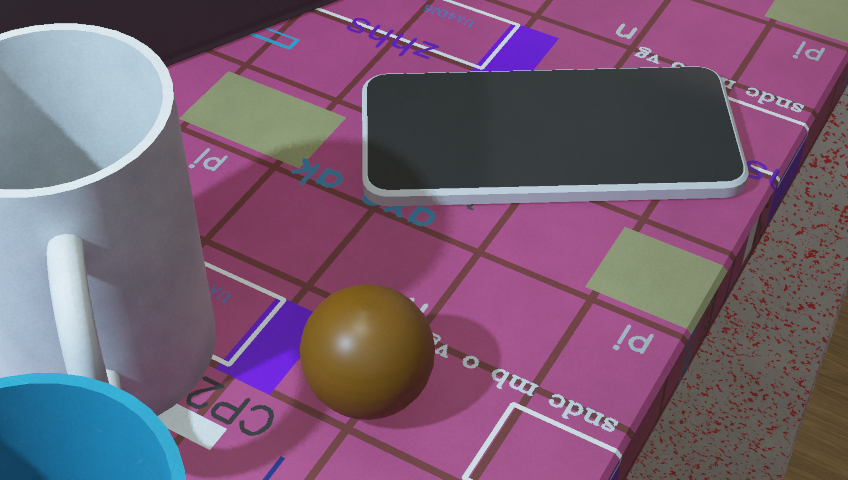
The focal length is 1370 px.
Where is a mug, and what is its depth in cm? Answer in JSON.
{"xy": [98, 218], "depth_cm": 37.6}
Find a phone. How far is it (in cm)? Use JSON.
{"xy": [549, 136], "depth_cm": 52.4}
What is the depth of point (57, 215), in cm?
36.9
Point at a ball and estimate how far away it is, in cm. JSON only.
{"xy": [367, 351], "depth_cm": 41.5}
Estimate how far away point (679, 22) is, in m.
0.585
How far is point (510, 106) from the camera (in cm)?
53.6
